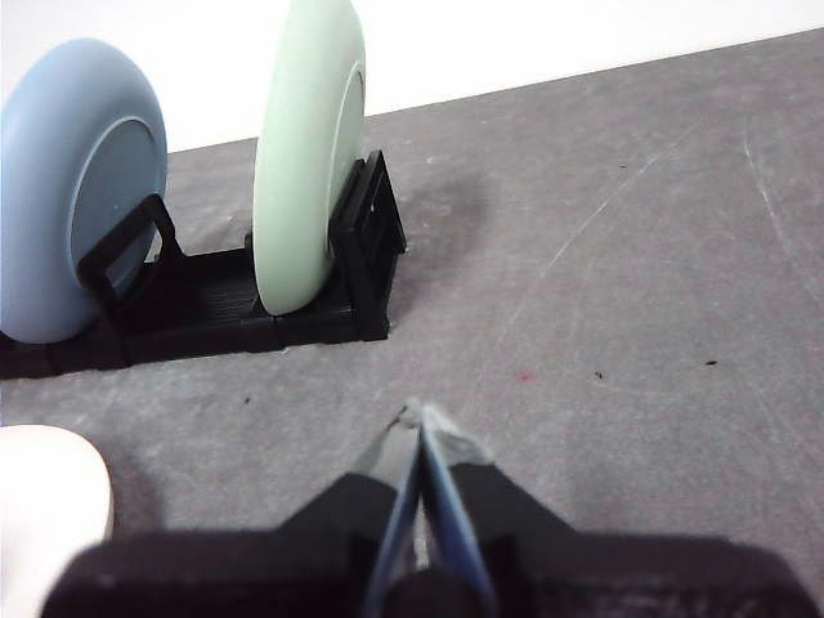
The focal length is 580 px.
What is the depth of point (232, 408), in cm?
33.4
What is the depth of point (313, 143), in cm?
27.6
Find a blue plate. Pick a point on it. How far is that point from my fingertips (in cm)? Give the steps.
Where the fingertips would meet: pixel (421, 419), depth ~ 13.4 cm
Blue plate: pixel (84, 134), depth ~ 32.3 cm
Ahead = object depth - fingertip depth = 32.3 - 13.4 = 18.9 cm
Right of the fingertips ~ -18.7 cm
Down from the fingertips ~ -12.2 cm
Total distance = sqrt(ahead**2 + right**2 + down**2) = sqrt(18.9**2 + (-18.7)**2 + (-12.2)**2) = 29.3 cm
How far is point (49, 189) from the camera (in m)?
0.309
